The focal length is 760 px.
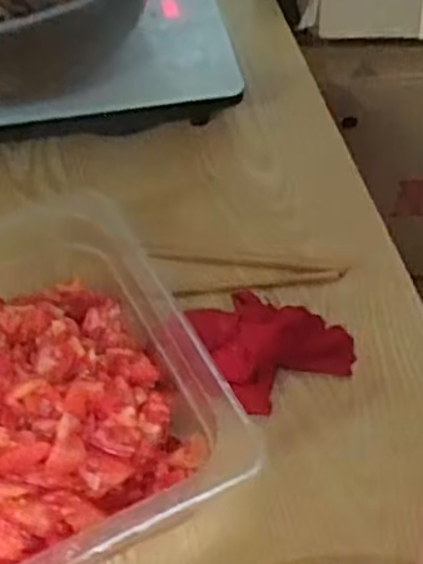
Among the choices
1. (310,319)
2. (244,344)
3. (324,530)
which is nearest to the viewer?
(324,530)

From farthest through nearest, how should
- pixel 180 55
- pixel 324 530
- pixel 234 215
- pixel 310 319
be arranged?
pixel 180 55 > pixel 234 215 > pixel 310 319 > pixel 324 530

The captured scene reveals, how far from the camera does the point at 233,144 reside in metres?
0.745

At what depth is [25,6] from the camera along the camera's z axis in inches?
25.85

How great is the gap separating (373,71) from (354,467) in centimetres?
50.3

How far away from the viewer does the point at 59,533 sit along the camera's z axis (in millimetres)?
429

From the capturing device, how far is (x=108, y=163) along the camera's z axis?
28.23 inches

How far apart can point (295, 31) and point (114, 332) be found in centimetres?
47.5

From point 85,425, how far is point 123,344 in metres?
0.092

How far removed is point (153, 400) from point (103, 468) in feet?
0.223

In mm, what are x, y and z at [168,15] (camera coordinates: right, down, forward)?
(-44, -258, 778)

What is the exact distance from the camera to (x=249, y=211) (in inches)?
27.66

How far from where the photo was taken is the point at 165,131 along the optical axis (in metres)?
0.741

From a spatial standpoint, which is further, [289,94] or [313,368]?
[289,94]

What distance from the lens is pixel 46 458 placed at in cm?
42.8

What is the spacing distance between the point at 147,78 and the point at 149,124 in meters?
0.053

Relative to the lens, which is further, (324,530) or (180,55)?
(180,55)

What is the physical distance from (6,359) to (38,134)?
0.962 feet

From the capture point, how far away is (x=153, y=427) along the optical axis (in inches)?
19.33

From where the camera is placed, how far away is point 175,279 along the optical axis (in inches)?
25.08

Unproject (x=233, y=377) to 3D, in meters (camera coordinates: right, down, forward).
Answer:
(0.015, 0.069, 0.545)

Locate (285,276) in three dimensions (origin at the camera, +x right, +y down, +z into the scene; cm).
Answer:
(6.1, -0.3, 64.5)

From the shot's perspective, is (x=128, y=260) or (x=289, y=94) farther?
(x=289, y=94)
